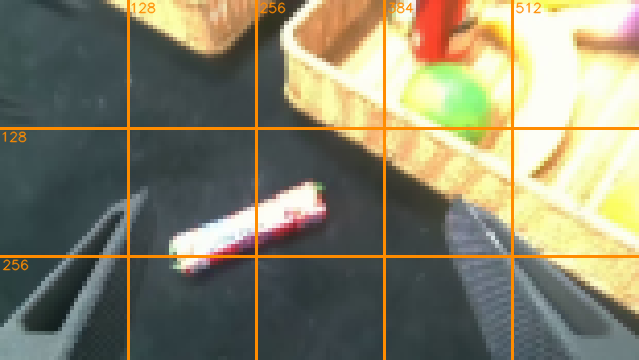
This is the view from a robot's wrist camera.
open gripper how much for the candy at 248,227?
approximately 3.1 cm

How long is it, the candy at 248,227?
approximately 13.1 cm

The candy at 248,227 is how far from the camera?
approximately 32.4 cm

